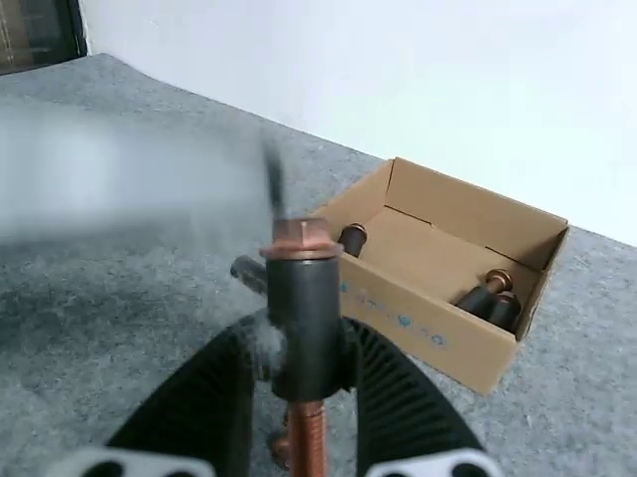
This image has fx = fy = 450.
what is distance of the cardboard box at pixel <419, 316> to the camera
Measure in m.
0.260 m
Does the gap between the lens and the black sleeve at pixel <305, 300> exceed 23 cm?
No
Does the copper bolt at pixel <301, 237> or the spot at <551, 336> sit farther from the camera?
The spot at <551, 336>
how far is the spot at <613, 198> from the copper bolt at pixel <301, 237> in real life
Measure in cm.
40.7 cm
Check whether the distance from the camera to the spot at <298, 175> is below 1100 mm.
Yes
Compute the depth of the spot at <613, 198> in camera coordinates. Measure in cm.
40.9 cm
